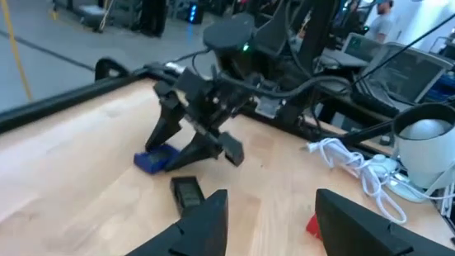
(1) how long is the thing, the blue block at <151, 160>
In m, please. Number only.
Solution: 0.063
